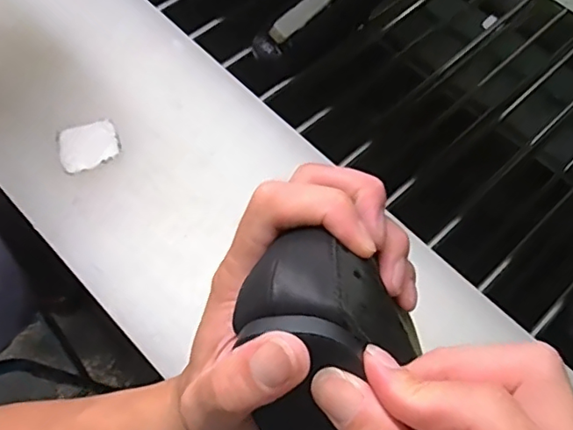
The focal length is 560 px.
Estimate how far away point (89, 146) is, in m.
0.527
